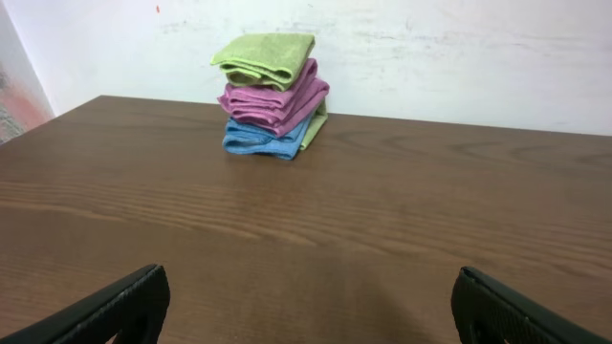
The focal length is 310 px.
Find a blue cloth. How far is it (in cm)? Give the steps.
Location: (247, 139)
Edge pixels: (223, 141), (303, 136)
Size in the image = sqrt((303 - 223)^2 + (141 - 136)^2) = 80 px
Actual size ≈ 12.1 cm
Distance from the camera = focal length * actual size / size in the image = 310 * 12.1 / 80 = 46.9 cm
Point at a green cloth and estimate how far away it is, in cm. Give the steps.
Location: (262, 58)
Edge pixels: (210, 62), (304, 62)
Size in the image = 304 - 210 = 94 px
Actual size ≈ 12.8 cm
Distance from the camera = focal length * actual size / size in the image = 310 * 12.8 / 94 = 42.2 cm
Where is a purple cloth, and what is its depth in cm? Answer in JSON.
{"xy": [260, 106], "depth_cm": 43.6}
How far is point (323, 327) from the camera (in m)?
0.253
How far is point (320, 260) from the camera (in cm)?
31.1
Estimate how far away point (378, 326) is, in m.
0.255
